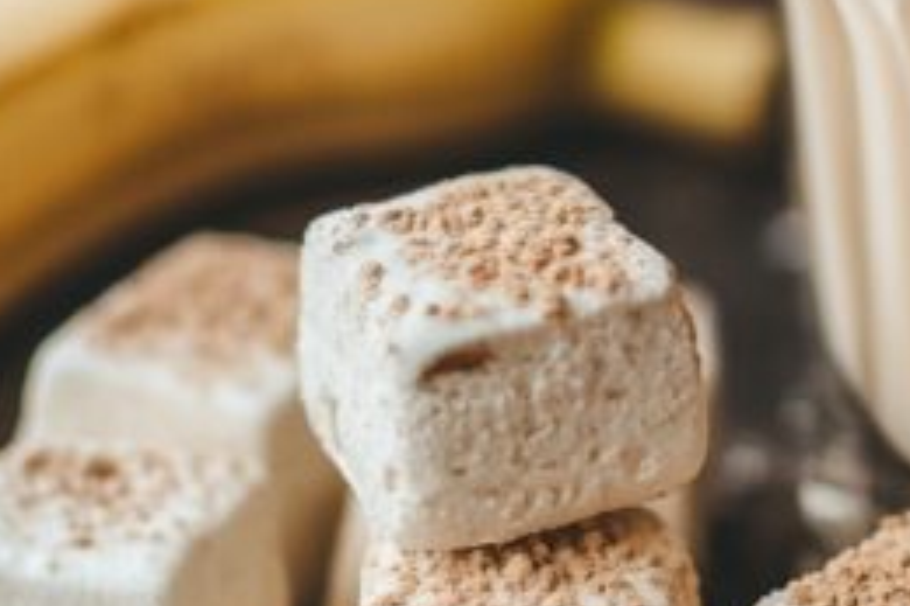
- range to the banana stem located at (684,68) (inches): 19.5
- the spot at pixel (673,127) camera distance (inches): 19.6
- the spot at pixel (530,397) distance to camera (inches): 14.8
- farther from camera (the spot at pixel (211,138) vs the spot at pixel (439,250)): spot at pixel (211,138)
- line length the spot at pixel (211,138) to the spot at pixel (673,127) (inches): 1.8
